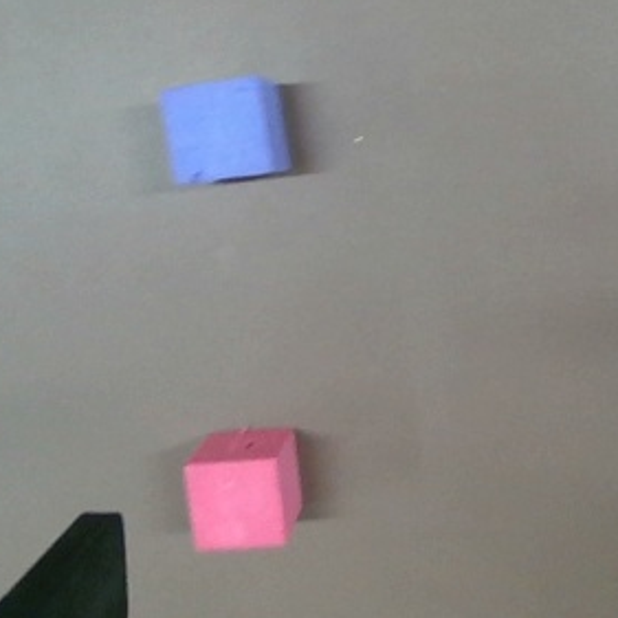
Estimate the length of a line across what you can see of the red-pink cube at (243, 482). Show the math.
Actual span ≈ 7.9 cm
Opposite edges: (243, 429), (243, 550)
Apparent span = 550 - 429 = 121 px
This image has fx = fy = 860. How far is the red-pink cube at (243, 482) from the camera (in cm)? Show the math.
Distance from the camera = focal length · actual span / apparent span = 860 · 7.9 / 121 = 56.1 cm
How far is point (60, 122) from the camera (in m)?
0.577
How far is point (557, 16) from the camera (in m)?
0.562
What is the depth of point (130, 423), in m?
0.602
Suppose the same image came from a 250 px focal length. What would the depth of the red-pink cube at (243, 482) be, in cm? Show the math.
Distance from the camera = focal length · actual span / apparent span = 250 · 7.9 / 121 = 16.3 cm
